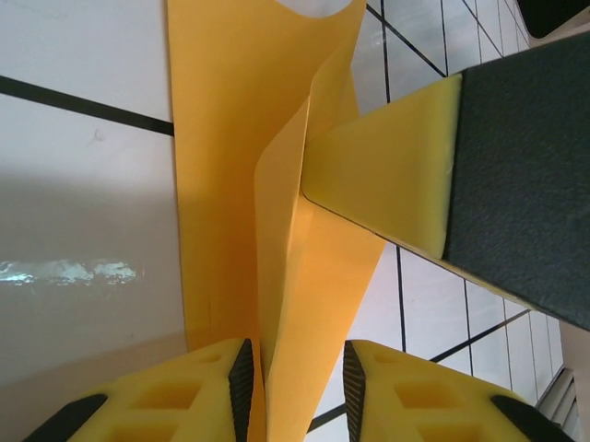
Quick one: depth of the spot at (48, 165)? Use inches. Somewhere near 3.2 in.
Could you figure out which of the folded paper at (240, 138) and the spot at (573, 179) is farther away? The folded paper at (240, 138) is more distant.
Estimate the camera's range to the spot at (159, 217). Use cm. It's about 10.1 cm away.
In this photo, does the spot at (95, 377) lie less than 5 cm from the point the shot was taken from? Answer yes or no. no
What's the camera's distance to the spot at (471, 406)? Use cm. 6.0 cm from the camera.
